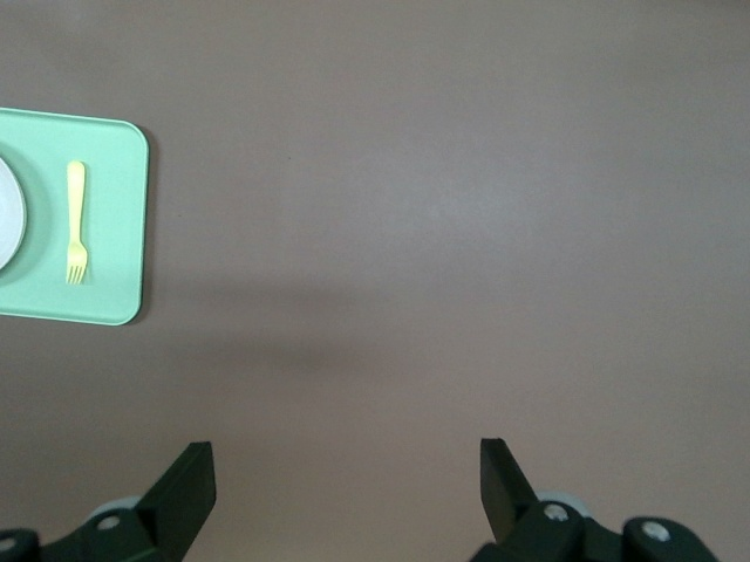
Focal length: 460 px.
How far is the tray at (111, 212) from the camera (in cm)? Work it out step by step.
Actual size ≈ 26.8 cm
Edges: (65, 321), (75, 116)
Size in the image = √((75 − 65)² + (321 − 116)²) = 205 px
Distance = focal length × actual size / size in the image = 460 × 26.8 / 205 = 60.1 cm
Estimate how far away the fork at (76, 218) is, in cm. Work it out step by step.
Actual size ≈ 16.0 cm
Edges: (76, 283), (77, 161)
Size in the image = √((77 − 76)² + (283 − 161)²) = 122 px
Distance = focal length × actual size / size in the image = 460 × 16.0 / 122 = 60.3 cm
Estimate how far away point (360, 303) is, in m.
0.603
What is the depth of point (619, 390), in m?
0.614
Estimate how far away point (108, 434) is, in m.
0.621
